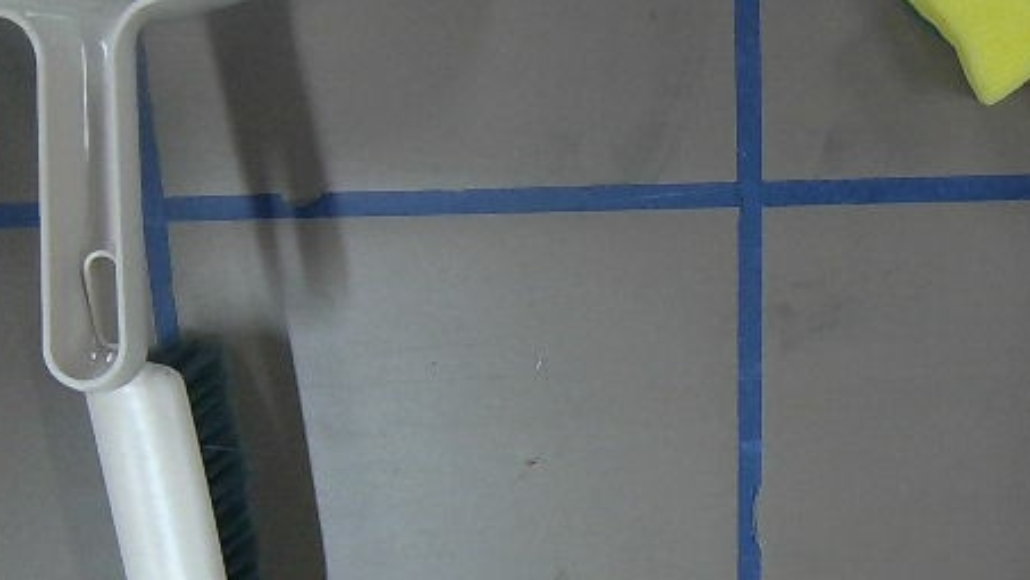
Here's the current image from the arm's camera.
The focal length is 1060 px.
On screen, relative to the dustpan handle at column 96, row 274, is the white brush handle at column 142, row 417 up or down? -> Down
Right or left? Which way must the dustpan handle at column 96, row 274 be moved for it to appear horizontally centred in the photo? -> Right
